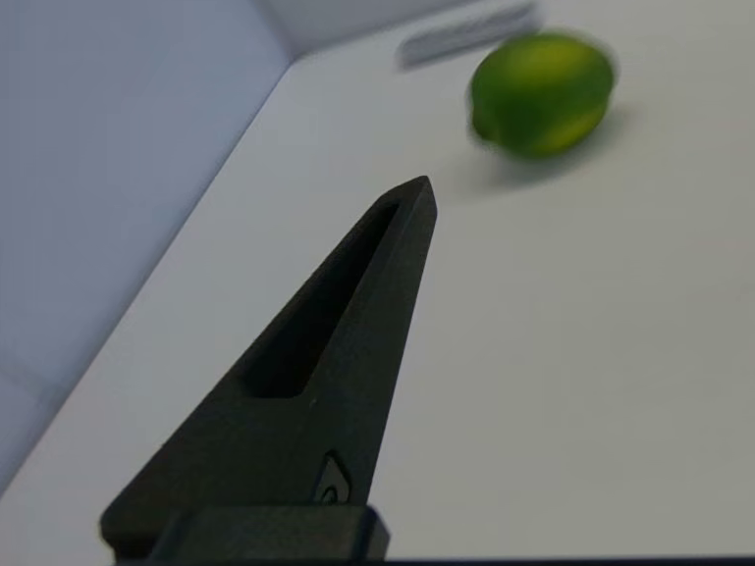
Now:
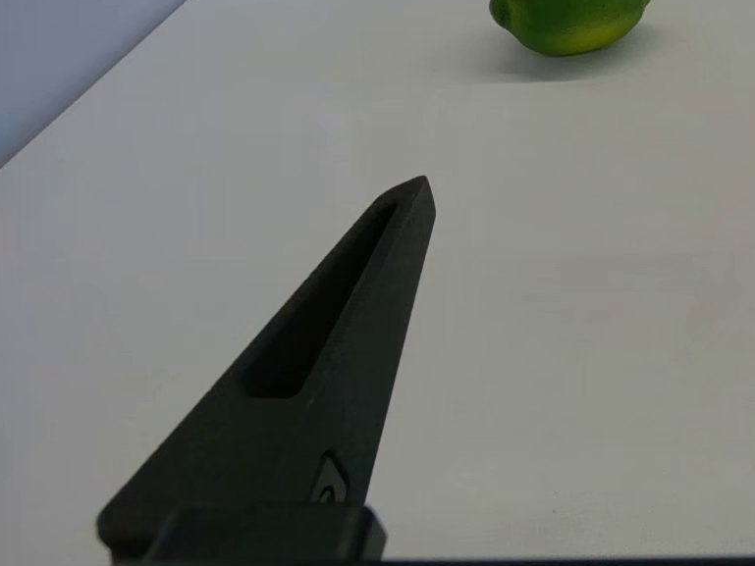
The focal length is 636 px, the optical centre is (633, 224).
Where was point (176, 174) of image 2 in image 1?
[221, 352]
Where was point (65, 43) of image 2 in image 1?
[112, 252]
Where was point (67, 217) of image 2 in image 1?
[134, 415]
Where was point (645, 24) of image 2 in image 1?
[616, 107]
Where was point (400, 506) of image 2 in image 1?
out of view
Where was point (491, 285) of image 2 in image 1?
[513, 401]
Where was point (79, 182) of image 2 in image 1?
[140, 379]
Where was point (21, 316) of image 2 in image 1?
hidden
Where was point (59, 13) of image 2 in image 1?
[103, 227]
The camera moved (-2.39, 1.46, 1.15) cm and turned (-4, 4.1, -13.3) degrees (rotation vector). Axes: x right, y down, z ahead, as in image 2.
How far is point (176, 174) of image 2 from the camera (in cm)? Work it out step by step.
In image 1: (221, 352)
Lens distortion: small
Without the rotation = (221, 352) rotated by (4, -4.1, 13.3) degrees = (142, 205)
Shift in x = 142 - 176 = -34 px
Pixels from centre = 142 - 633 = -491 px
Depth = (focal length · move right - pixels from centre · move ahead) / shift = (636 · (-2.39) - (-491) · 1.15) / (-34) = (-1520.04 - (-564.65)) / (-34) = -955.39 / (-34) = 28.1 cm
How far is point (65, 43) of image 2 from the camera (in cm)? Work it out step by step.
In image 1: (112, 252)
Lens distortion: small
Without the rotation = (112, 252) rotated by (4, -4.1, 13.3) degrees = (41, 74)
Shift in y = 74 - 43 = 31 px
Pixels from centre = 74 - 224 = -150 px
Depth = (focal length · move down - pixels from centre · move ahead) / shift = (636 · 1.46 - (-150) · 1.15) / 31 = (928.56 - (-172.5)) / 31 = 1101.06 / 31 = 35.5 cm
